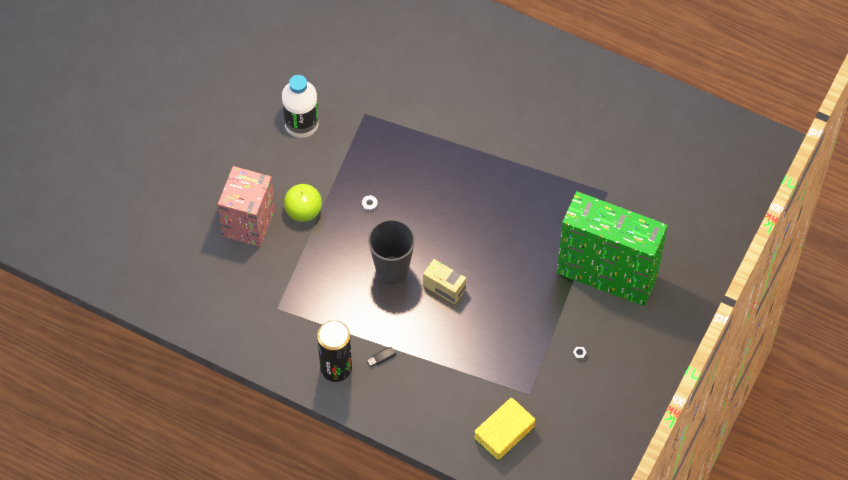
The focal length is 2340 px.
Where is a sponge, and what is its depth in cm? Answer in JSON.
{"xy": [504, 429], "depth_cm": 381.2}
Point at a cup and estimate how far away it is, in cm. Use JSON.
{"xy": [391, 250], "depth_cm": 397.9}
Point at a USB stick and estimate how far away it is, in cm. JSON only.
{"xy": [382, 356], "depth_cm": 390.4}
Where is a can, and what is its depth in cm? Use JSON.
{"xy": [334, 351], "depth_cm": 378.0}
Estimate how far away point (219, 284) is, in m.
3.98
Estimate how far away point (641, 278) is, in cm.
387.4
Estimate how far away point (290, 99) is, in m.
4.02
